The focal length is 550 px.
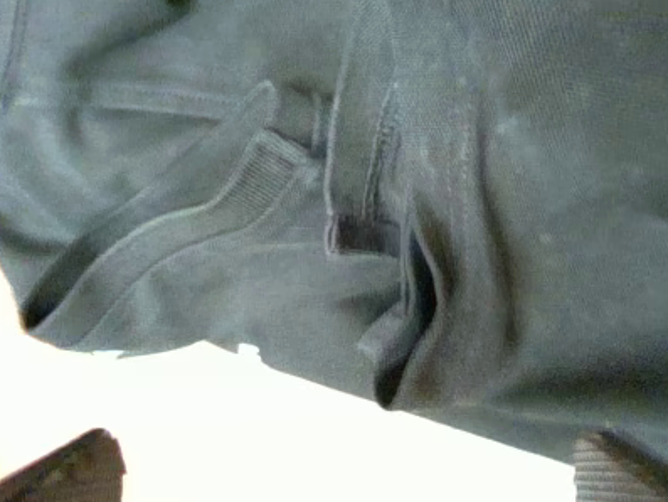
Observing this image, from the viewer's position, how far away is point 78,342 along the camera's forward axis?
0.201m

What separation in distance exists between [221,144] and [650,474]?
0.142 meters

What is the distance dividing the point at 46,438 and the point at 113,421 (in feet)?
0.234

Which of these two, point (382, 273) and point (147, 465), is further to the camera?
point (147, 465)

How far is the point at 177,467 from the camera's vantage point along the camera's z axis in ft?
0.980

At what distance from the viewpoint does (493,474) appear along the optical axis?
0.698ft

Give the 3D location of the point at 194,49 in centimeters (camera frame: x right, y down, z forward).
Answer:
(-4.5, -6.5, 17.9)

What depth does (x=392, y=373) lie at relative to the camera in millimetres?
162

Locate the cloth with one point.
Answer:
(572,177)

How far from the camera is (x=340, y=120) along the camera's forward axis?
0.154 meters

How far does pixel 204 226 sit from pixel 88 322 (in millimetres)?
61

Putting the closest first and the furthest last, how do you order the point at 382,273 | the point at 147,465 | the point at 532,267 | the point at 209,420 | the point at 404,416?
the point at 532,267
the point at 382,273
the point at 404,416
the point at 209,420
the point at 147,465

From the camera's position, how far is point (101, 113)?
7.22 inches

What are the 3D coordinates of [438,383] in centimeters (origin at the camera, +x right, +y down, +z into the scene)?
(3.0, 3.8, 15.5)

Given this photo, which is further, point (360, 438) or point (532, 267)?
point (360, 438)

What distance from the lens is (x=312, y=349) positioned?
213mm

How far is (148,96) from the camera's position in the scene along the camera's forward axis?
0.596 feet

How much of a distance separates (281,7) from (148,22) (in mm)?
43
